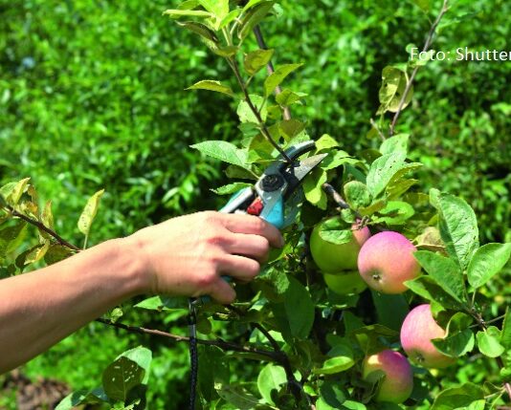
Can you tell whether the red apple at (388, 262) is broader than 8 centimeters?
nope
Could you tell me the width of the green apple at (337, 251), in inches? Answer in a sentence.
For the green apple at (337, 251), the width is 2.2 inches.
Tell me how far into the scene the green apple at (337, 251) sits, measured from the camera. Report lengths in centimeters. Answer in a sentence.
Looking through the camera, the green apple at (337, 251) is about 110.4 centimeters away.
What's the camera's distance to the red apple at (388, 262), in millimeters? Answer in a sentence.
The red apple at (388, 262) appears at a camera distance of 1024 millimeters.
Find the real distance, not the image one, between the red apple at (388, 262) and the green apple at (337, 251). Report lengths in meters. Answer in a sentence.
A straight line from the red apple at (388, 262) to the green apple at (337, 251) would be 0.089 meters long.
